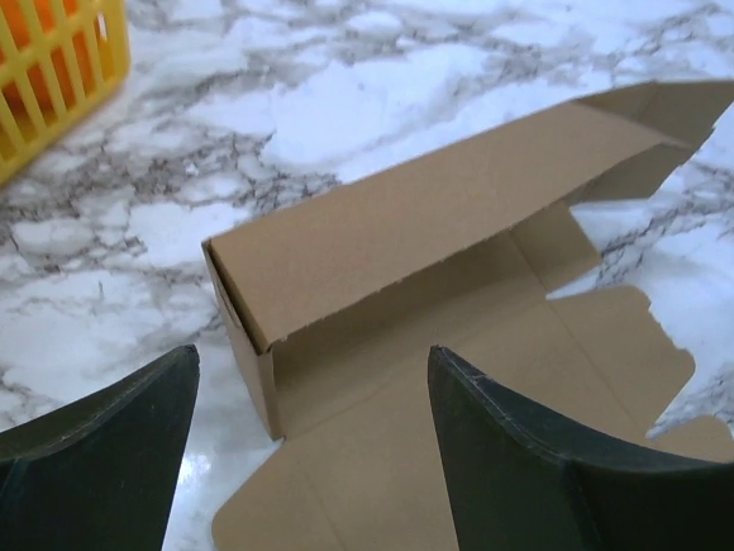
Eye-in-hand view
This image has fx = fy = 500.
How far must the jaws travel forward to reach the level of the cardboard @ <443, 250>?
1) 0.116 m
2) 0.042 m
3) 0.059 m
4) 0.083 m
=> 2)
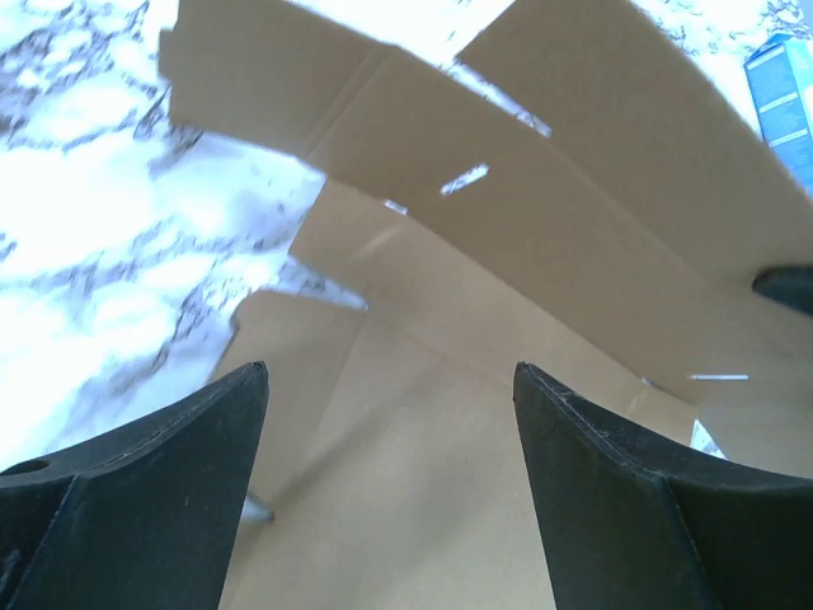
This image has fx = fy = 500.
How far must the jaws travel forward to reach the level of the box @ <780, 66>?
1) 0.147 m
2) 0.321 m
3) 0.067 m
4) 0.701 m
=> 2)
